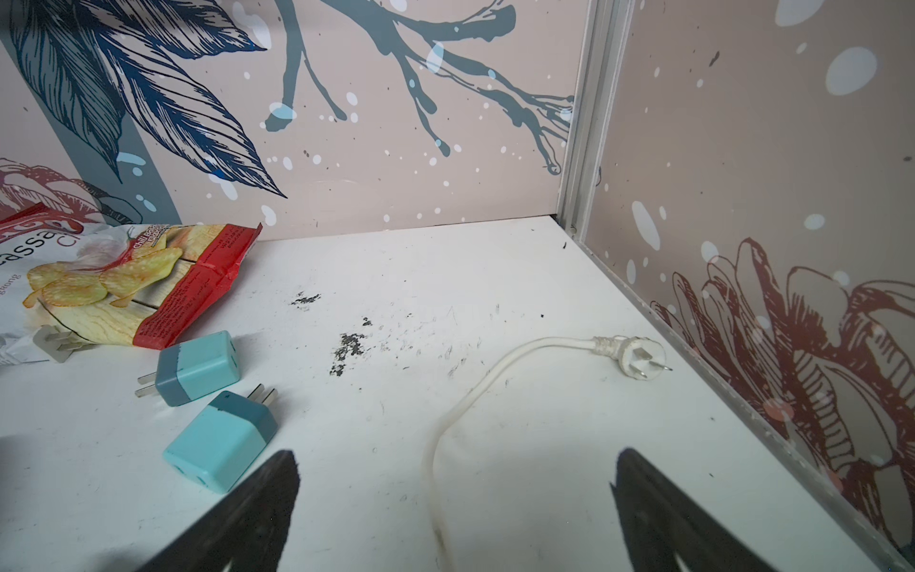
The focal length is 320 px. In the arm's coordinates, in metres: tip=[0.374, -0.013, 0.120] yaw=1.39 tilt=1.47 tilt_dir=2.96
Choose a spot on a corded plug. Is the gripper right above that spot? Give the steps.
Corded plug: at (639, 361)
Going straight down, the gripper lands: below the image
Offset right in the image ≈ 0.145 m
Offset up in the image ≈ 0.126 m
Image right, in the arm's axes = (cos(yaw), sin(yaw)) = (cos(1.39), sin(1.39)) = (0.180, 0.984)
Image up, in the arm's axes = (-sin(yaw), cos(yaw)) = (-0.984, 0.180)
Move = offset right * image right + offset up * image up = 0.145 * (0.180, 0.984) + 0.126 * (-0.984, 0.180) = (-0.098, 0.165) m
New position = tip + move = (0.374, -0.013) + (-0.098, 0.165) = (0.276, 0.152) m
Length of the move = sqrt((-0.098)^2 + 0.165^2) = 0.192 m
Lined up (within 0.02 m)? 0.192 >= 0.02, so no
